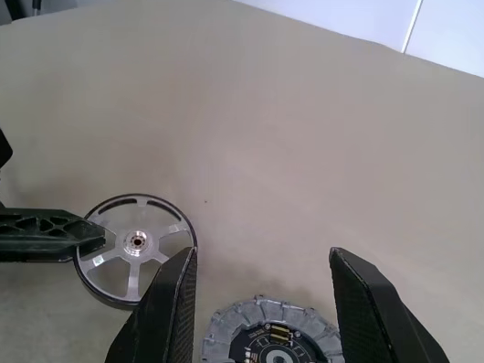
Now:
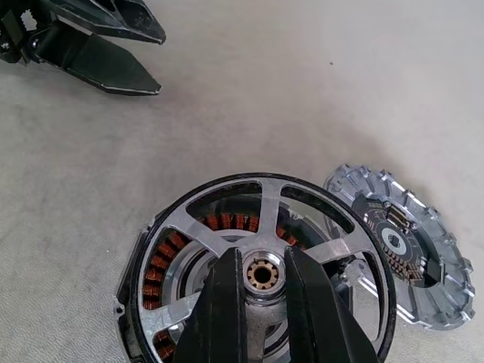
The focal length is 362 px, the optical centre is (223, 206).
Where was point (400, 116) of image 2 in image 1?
[266, 224]
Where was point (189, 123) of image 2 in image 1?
[84, 318]
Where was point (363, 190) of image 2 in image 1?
[240, 326]
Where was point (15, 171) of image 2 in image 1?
out of view
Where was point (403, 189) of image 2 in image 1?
[279, 303]
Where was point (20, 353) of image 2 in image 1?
out of view
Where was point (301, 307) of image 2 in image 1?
on the gripper
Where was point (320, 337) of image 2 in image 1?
on the gripper
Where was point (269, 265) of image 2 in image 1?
out of view
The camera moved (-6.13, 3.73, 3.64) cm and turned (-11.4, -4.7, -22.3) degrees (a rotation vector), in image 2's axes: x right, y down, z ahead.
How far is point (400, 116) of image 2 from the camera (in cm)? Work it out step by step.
Same point in image 1: (266, 224)
Lens distortion: small
Without the rotation = (266, 224) rotated by (11.4, 4.7, 22.3) degrees = (300, 174)
Shift in x = 300 - 400 = -100 px
Pixels from centre = 300 - 223 = 77 px
Depth = (focal length × move right - pixels from centre × move ahead) / shift = (362 × (-6.13) - 77 × 3.64) / (-100) = (-2219.06 - 280.28) / (-100) = -2499.34 / (-100) = 25.0 cm
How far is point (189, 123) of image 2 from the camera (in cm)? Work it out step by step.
Same point in image 1: (84, 318)
Lens distortion: small
Without the rotation = (84, 318) rotated by (11.4, 4.7, 22.3) degrees = (103, 191)
Shift in x = 103 - 189 = -86 px
Pixels from centre = 103 - 223 = -120 px
Depth = (focal length × move right - pixels from centre × move ahead) / shift = (362 × (-6.13) - (-120) × 3.64) / (-86) = (-2219.06 - (-436.8)) / (-86) = -1782.26 / (-86) = 20.7 cm
